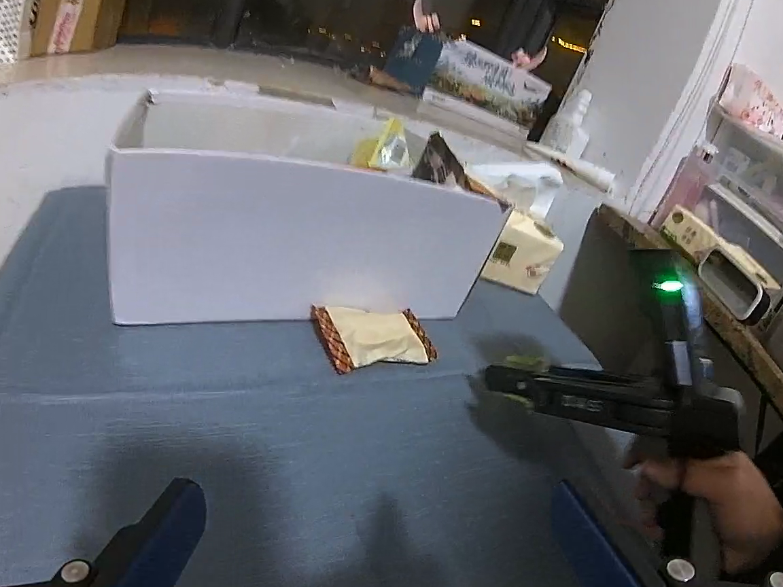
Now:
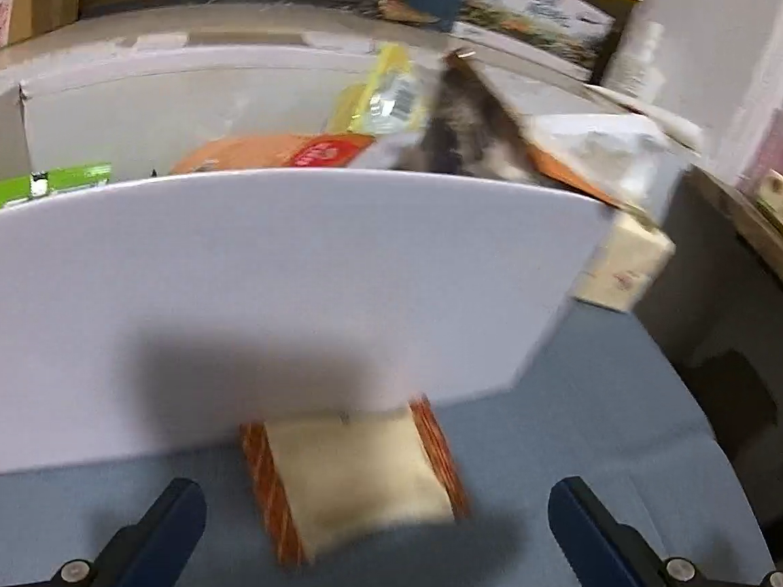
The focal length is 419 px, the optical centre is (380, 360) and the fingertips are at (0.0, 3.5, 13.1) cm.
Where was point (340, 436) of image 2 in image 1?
[366, 316]
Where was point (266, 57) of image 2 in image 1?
[311, 112]
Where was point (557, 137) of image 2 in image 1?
[489, 177]
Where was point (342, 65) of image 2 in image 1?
[359, 125]
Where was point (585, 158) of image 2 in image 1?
[505, 190]
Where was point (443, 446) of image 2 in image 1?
[421, 330]
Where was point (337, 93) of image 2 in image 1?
[356, 142]
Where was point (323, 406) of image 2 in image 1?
[354, 304]
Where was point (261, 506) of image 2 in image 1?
[326, 341]
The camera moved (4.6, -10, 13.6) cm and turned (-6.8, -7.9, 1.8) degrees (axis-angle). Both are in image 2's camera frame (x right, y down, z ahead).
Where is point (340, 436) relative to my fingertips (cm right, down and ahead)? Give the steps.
Same point in image 1: (366, 316)
Lens distortion: small
Corrected for the turn = (366, 316) rotated by (6.8, 7.9, -1.8) degrees = (422, 264)
Parallax in y = 264 - 436 = -172 px
Pixels from centre = 264 - 360 = -96 px
Depth = (focal length * move down - pixels from centre * move ahead) / parallax = (419 * (-10) - (-96) * 13.6) / (-172) = (-4190 - (-1305.6)) / (-172) = -2884.4 / (-172) = 16.8 cm
Right of the camera = (x - centre x) * depth / focal length = (340 - 380) * 16.8 / 419 = -1.6 cm
Down from the camera = (y - centre y) * depth / focal length = (436 - 360) * 16.8 / 419 = 3.0 cm
From the fingertips = (right, down, depth) - fingertips = (-1.6, 3.0, 16.8) - (0.0, 3.5, 13.1) = (-1.6, -0.5, 3.7) cm
Would the fingertips close on that exact spot? no
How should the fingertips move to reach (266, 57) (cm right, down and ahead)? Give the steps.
Same point in image 1: (311, 112)
Lens distortion: too large to triangulate
Depth by eye ~ 21.2 cm
Right of the camera ~ -7.4 cm
Down from the camera ~ -19.7 cm
From the fingertips = (right, down, depth) - fingertips = (-7.4, -19.7, 21.2) - (0.0, 3.5, 13.1) = (-7.4, -23.2, 8.1) cm
Would the fingertips close on that exact spot? no
